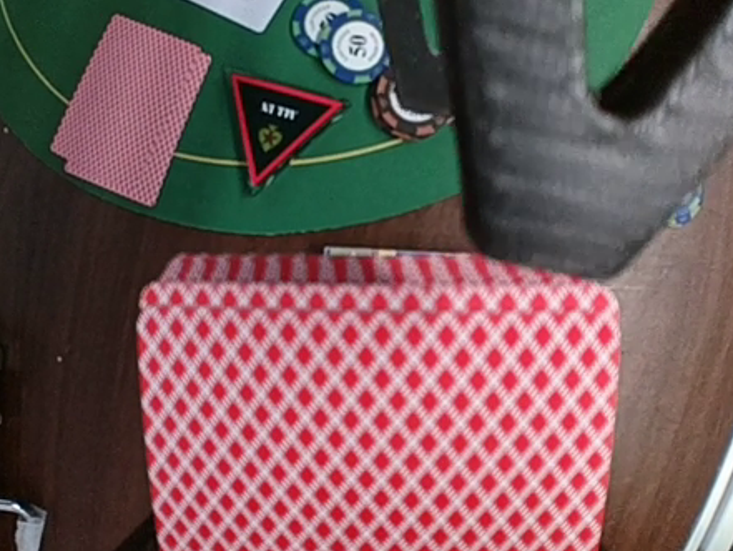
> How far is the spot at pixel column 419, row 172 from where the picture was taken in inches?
Maybe 11.1 inches.
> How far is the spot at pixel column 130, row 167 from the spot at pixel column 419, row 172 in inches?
Roughly 6.2 inches.
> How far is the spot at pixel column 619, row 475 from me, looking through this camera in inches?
It's about 11.7 inches away.
